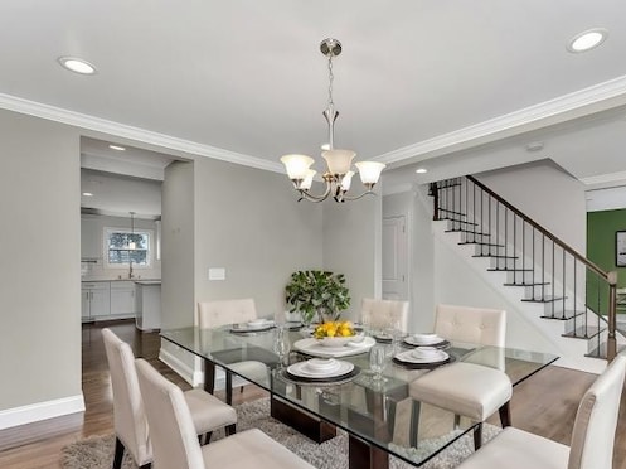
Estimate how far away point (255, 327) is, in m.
2.826
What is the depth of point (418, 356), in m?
2.006
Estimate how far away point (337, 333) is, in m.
2.160
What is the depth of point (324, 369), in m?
1.746
